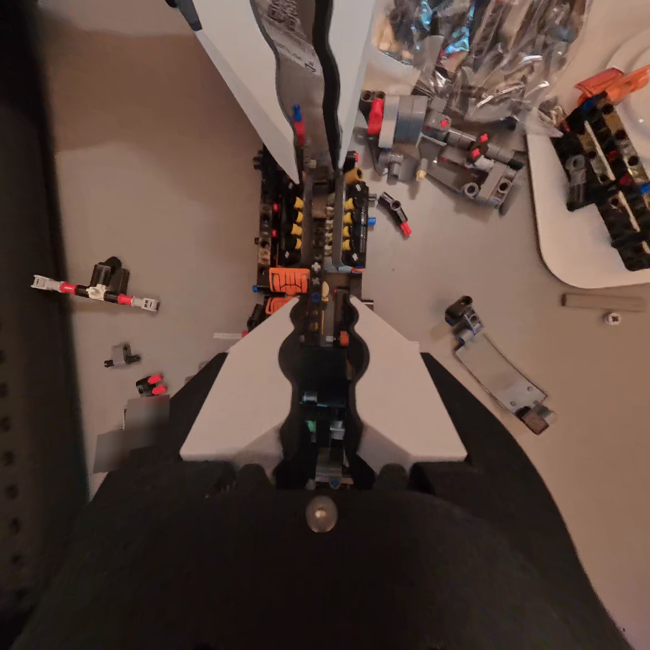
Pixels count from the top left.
In this picture, how far from the camera is the grey sub-assembly at (457, 151)? Measured from the camera, the grey sub-assembly at (457, 151) is 17.6cm away.
How far does the camera sit from the spot at (114, 254)? The depth of the spot at (114, 254) is 19.9cm.
Would you say the spot at (480, 259) or the spot at (198, 502) is farther from the camera? Between the spot at (480, 259) and the spot at (198, 502), the object deeper in the scene is the spot at (480, 259).
